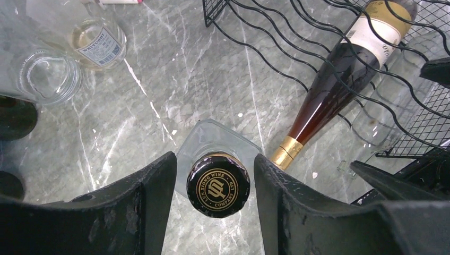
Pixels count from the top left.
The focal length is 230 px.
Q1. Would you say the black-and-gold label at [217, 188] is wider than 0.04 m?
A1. Nope.

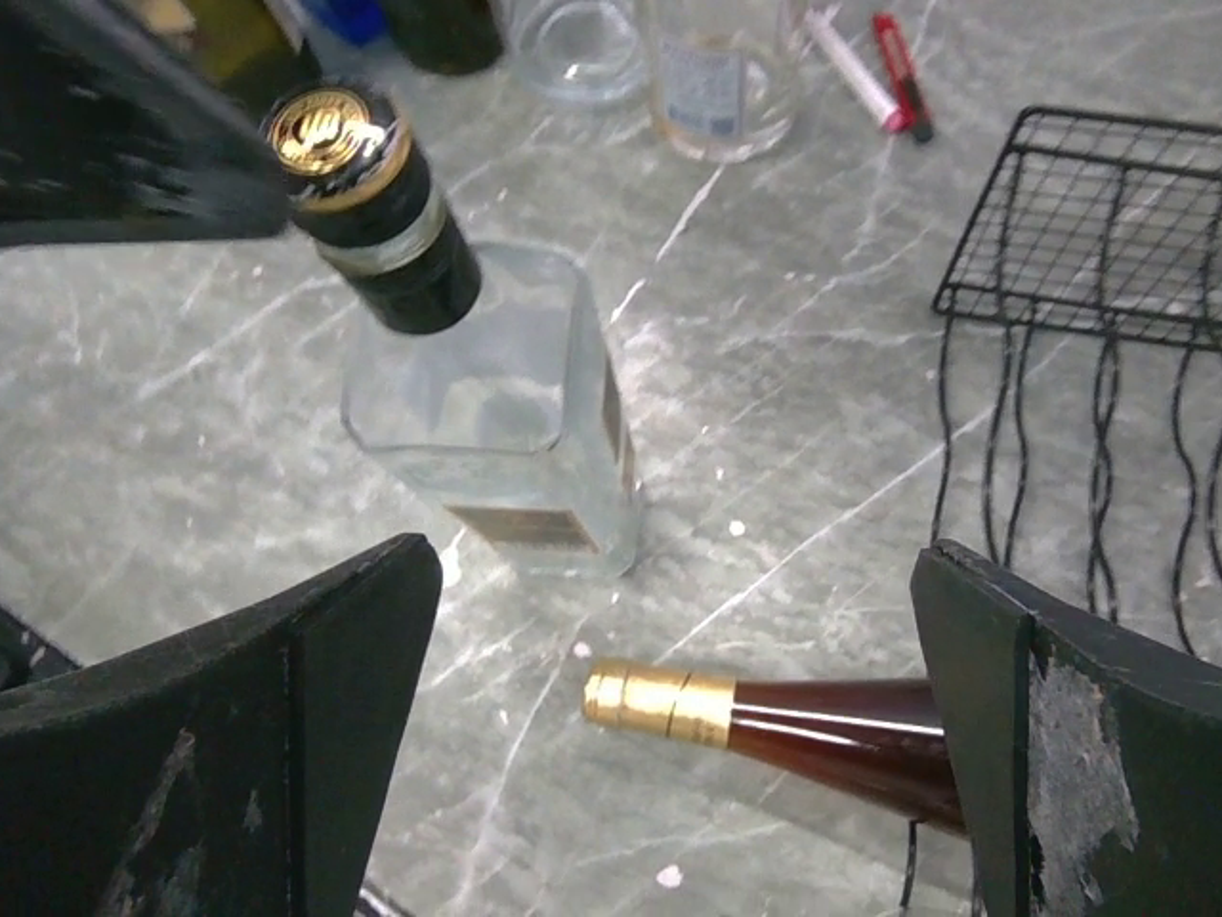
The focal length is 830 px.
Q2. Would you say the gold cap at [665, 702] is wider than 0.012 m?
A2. Yep.

